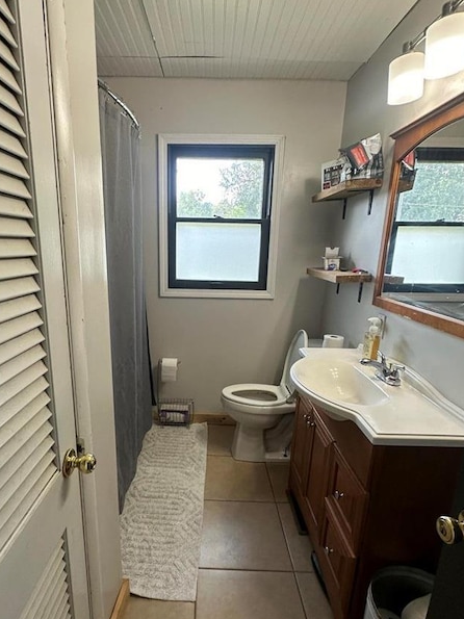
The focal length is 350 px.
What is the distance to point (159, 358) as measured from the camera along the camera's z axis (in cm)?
273

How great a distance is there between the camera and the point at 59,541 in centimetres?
73

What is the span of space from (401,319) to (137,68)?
85.3 inches

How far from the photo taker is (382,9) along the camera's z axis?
5.91 ft

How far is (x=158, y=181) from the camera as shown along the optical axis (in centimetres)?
253

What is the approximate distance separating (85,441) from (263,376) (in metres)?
2.03

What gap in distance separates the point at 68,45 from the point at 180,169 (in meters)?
1.77

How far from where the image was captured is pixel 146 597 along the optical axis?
1338 mm

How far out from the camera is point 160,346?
272 centimetres

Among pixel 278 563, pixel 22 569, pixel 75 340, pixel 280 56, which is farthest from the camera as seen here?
pixel 280 56

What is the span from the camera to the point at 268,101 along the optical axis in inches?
98.5

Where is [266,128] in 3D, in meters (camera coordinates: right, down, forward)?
(0.21, -1.19, 2.52)

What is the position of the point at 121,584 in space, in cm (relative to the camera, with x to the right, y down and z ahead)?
(-45, 113, 129)

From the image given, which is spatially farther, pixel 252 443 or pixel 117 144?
pixel 252 443

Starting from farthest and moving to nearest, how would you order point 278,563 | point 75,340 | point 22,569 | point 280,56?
point 280,56
point 278,563
point 75,340
point 22,569

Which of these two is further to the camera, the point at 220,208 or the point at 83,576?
the point at 220,208

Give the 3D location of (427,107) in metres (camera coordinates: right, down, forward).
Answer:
(0.78, -0.81, 1.61)

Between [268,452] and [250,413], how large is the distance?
40 cm

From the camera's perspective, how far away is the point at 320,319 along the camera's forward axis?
271 cm

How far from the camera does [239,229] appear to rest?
2682 mm

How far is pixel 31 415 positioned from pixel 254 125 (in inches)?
95.7

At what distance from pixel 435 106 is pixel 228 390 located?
183cm

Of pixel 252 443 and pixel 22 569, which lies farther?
pixel 252 443
